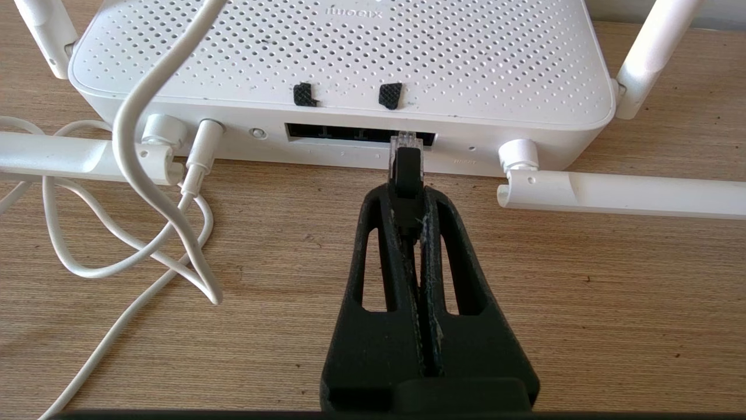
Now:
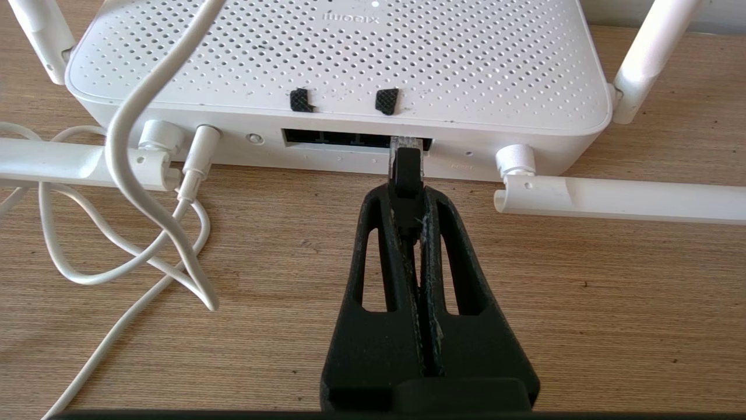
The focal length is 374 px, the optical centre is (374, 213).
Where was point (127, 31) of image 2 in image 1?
[130, 25]
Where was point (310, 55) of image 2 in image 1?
[313, 49]
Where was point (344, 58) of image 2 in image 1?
[347, 53]
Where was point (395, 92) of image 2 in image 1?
[398, 86]
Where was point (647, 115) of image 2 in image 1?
[650, 111]
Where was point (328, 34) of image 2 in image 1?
[332, 28]
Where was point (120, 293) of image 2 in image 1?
[123, 287]
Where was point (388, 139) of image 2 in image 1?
[390, 136]
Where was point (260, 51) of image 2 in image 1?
[263, 45]
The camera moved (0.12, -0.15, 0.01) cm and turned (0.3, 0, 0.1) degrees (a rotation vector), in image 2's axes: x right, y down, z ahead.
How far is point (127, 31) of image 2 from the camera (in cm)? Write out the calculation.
In image 1: (130, 25)
Lens distortion: small
Corrected for the turn = (130, 25) rotated by (-0.3, 0, -0.1) degrees = (130, 28)
Parallax in x = 130 - 127 = 3 px, too small to triangulate
Estimated depth ~ 16.2 cm
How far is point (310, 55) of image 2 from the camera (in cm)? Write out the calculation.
In image 1: (313, 49)
Lens distortion: small
Corrected for the turn = (313, 49) rotated by (-0.3, 0, -0.1) degrees = (313, 51)
Parallax in y = 51 - 55 = -4 px, too small to triangulate
Estimated depth ~ 15.9 cm
